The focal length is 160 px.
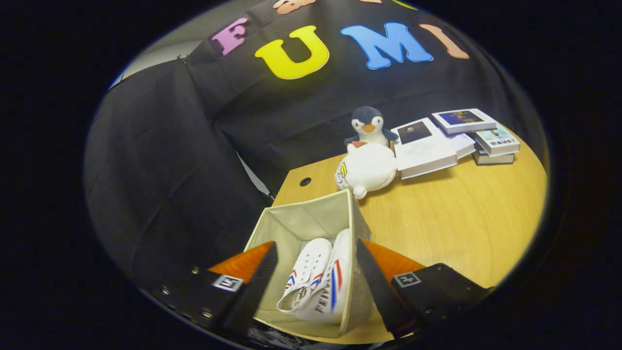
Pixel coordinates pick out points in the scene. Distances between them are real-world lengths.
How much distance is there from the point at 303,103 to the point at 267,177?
589 mm

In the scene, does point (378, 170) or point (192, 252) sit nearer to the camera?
point (378, 170)

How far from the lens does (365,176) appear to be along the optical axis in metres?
0.401

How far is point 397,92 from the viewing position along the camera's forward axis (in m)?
0.538

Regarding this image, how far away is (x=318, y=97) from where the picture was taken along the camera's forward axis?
0.645 metres

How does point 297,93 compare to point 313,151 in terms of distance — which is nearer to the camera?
point 297,93

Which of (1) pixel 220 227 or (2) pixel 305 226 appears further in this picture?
(1) pixel 220 227

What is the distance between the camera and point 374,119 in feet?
1.413

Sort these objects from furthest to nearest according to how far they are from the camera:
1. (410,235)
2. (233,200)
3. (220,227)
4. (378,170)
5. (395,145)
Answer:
(233,200)
(220,227)
(395,145)
(378,170)
(410,235)

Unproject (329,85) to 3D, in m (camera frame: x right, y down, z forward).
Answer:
(0.062, -0.491, 0.594)

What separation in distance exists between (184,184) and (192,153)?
0.629 ft

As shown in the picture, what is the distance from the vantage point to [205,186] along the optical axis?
68.6cm

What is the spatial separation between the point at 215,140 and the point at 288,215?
78.3 centimetres

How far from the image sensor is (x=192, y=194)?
61.3 cm

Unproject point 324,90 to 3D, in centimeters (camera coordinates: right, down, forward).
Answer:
(4.0, -47.4, 61.3)

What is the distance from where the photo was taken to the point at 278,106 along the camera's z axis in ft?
2.295

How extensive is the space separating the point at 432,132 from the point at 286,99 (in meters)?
0.650

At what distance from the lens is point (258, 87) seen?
63.9 centimetres

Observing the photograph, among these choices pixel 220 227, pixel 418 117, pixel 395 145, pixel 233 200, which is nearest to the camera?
pixel 395 145

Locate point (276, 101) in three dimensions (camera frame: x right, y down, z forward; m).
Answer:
(-0.194, -0.451, 0.684)

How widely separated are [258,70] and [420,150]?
2.677ft

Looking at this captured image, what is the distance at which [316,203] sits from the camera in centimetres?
27.9

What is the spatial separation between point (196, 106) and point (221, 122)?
221 millimetres
